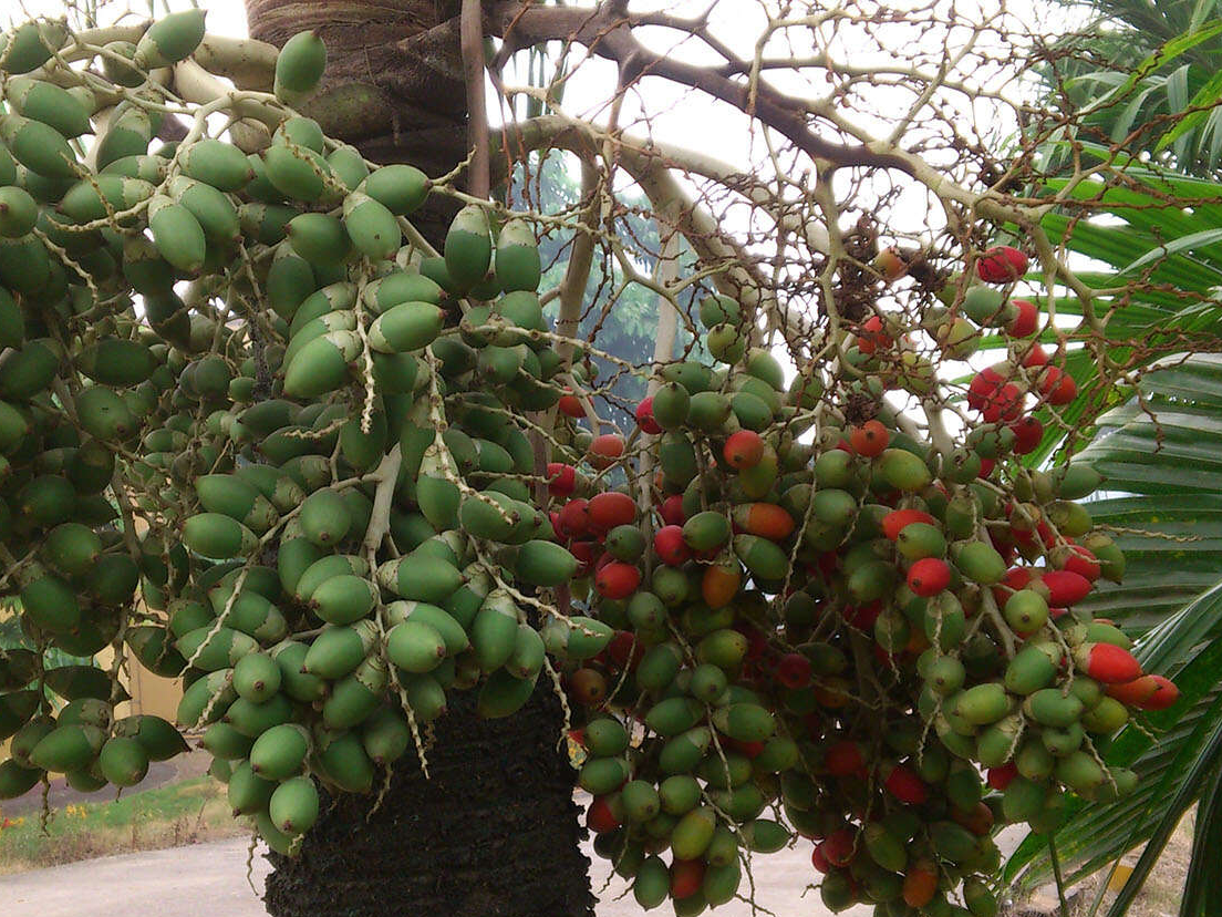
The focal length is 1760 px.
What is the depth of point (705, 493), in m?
0.904
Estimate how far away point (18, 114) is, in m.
0.741
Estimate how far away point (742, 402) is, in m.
0.861
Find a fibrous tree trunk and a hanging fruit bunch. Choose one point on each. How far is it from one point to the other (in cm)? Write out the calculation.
Fibrous tree trunk: pixel (445, 885), depth ≈ 88.3 cm
Hanging fruit bunch: pixel (846, 621), depth ≈ 89.5 cm
Offset across the image ≈ 24.3 cm
Depth offset = 89.5 - 88.3 = 1.2 cm
Total distance = √(offset across the image² + depth offset²) = √(24.3² + 1.2²) = 24.3 cm
